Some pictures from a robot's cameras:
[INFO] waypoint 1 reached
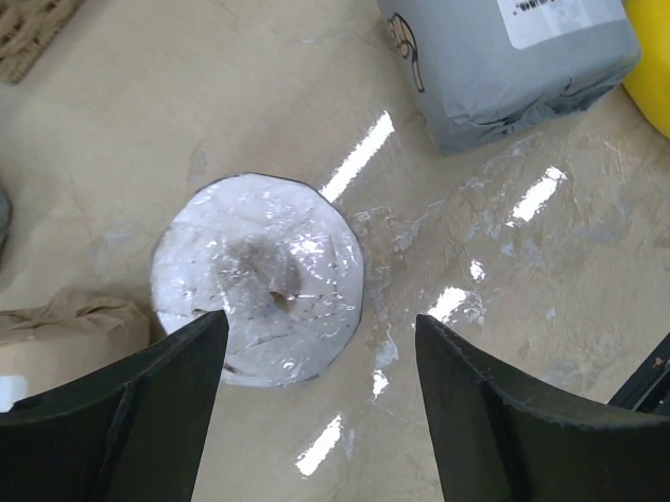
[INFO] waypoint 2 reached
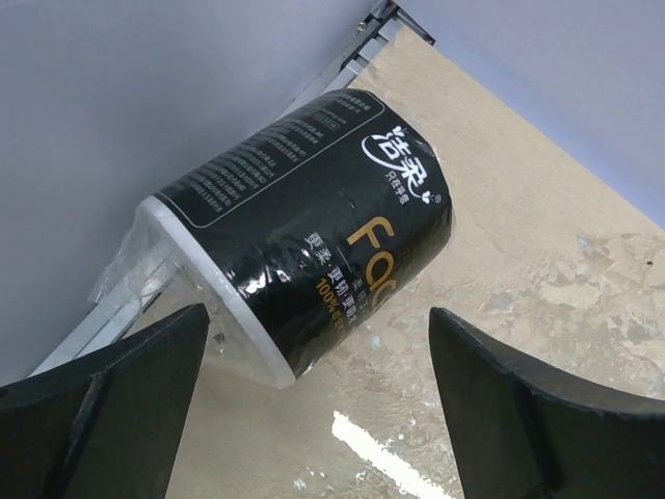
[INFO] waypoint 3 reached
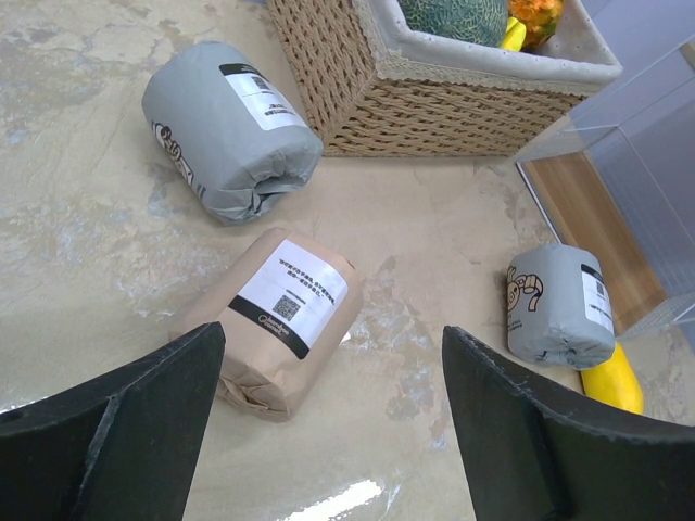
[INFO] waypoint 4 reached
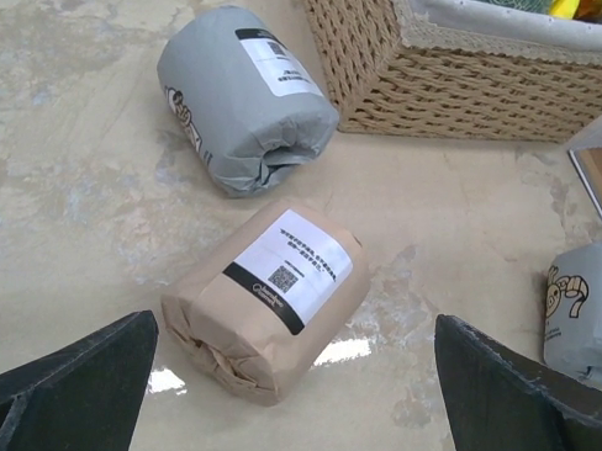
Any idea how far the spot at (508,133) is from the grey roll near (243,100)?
Roughly 36.8 cm
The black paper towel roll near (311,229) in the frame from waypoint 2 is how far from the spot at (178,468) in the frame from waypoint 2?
Roughly 14.6 cm
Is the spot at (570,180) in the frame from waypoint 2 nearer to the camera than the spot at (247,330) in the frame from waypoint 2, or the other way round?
The spot at (247,330) in the frame from waypoint 2
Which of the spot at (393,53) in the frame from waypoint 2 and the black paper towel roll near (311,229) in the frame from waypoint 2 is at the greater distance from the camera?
The spot at (393,53) in the frame from waypoint 2
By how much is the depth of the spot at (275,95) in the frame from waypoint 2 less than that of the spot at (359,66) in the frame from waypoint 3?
12.4 cm
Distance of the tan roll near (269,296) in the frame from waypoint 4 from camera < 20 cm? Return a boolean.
False
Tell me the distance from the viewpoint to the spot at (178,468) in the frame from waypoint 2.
Roughly 19.9 cm
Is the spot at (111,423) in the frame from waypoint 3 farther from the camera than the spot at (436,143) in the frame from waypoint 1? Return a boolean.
False
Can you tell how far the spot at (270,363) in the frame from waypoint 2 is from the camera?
Roughly 14.0 cm
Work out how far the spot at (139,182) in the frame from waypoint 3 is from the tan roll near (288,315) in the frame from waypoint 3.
Roughly 20.7 cm
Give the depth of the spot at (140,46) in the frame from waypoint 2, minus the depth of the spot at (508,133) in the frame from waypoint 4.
-43.7 cm
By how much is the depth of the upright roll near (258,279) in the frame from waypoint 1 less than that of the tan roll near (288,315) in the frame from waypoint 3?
9.2 cm
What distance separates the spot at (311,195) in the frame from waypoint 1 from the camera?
Roughly 18.8 cm
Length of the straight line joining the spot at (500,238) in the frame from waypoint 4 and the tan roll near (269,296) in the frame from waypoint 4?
Roughly 33.7 cm
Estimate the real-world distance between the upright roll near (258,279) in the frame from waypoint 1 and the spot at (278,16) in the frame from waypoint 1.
Roughly 20.7 cm
